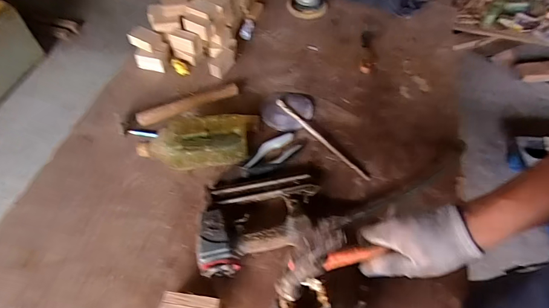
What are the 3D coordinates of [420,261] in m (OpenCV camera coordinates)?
(0.171, 0.126, 0.401)

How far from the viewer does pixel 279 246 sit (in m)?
0.585

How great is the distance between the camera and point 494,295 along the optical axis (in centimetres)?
55.1

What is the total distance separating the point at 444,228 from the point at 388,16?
753 mm

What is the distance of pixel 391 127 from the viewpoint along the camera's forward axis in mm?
764

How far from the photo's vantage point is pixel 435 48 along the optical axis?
0.909 m

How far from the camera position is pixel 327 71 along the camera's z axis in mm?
864

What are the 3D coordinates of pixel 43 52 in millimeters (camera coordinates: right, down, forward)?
(-1241, -545, 1842)

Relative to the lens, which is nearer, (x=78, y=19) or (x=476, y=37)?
(x=476, y=37)

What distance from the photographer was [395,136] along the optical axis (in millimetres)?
748

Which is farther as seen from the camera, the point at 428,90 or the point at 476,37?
the point at 476,37

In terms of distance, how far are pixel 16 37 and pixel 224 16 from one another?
1.429m

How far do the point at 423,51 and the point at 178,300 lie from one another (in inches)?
32.26

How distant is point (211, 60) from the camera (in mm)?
884

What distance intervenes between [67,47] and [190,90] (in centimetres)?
153.3

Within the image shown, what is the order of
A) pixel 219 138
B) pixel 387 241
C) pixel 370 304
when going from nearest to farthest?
pixel 387 241
pixel 370 304
pixel 219 138

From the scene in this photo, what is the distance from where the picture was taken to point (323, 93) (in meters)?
0.825

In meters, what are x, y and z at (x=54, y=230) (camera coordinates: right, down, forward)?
(-0.393, 0.137, 0.612)

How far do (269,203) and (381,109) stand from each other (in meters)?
0.361

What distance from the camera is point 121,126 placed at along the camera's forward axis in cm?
72.4

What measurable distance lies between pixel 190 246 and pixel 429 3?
3.107ft

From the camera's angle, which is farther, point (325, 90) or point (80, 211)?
point (325, 90)

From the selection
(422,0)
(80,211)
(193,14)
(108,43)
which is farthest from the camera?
(108,43)
